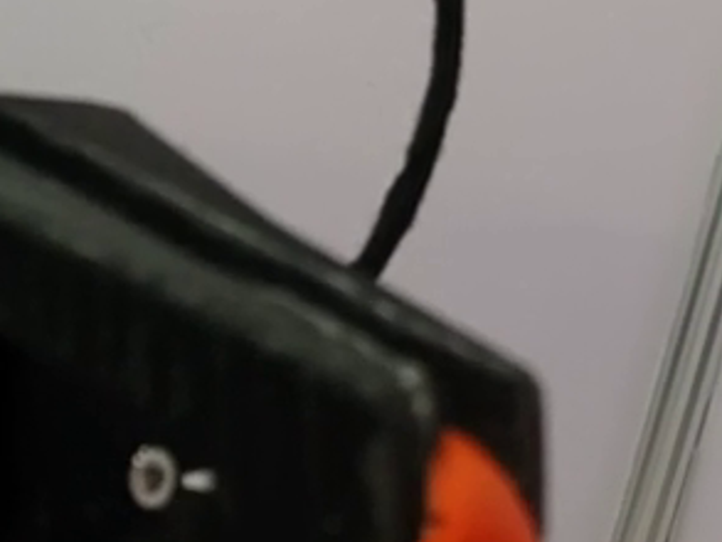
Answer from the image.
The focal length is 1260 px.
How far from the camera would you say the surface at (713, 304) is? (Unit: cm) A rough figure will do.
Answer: approx. 91 centimetres
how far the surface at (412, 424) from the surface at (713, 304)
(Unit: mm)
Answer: approx. 871 millimetres
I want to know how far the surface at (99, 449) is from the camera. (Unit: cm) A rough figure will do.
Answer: approx. 12 centimetres
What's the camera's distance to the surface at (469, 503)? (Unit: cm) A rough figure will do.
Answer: approx. 7 centimetres
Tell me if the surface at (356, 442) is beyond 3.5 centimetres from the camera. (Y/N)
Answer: Y
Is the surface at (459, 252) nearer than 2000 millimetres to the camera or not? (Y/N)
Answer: Y
